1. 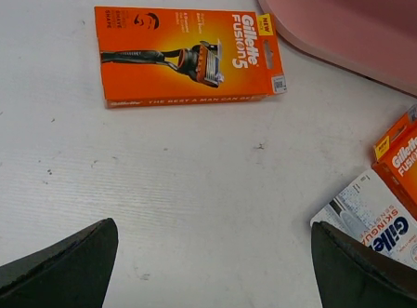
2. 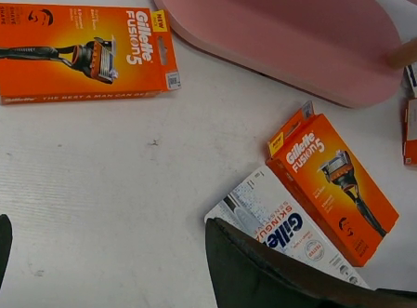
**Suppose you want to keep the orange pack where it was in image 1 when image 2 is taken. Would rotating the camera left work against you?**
no

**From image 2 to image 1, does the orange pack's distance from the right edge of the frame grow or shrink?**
shrink

